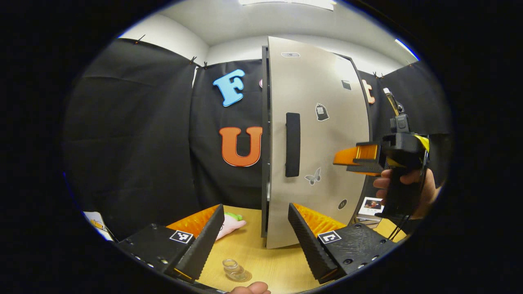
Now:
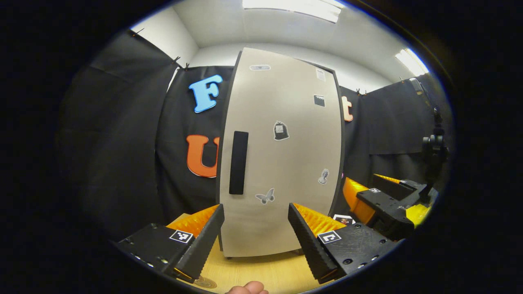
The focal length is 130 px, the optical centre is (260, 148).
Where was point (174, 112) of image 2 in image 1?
[203, 108]
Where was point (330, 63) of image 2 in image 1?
[343, 49]
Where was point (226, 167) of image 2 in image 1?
[278, 149]
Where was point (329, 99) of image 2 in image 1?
[354, 83]
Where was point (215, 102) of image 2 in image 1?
[241, 95]
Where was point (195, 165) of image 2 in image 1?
[231, 156]
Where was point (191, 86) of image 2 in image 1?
[215, 83]
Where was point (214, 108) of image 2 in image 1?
[242, 101]
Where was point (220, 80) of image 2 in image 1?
[242, 73]
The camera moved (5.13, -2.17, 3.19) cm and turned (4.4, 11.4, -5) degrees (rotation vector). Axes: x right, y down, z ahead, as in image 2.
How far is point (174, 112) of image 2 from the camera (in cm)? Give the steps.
Same point in image 1: (203, 108)
Lens distortion: too large to triangulate
Depth by eye ≈ 72.0 cm
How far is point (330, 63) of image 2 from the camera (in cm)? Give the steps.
Same point in image 1: (343, 49)
Lens distortion: too large to triangulate
Depth by eye ≈ 91.4 cm
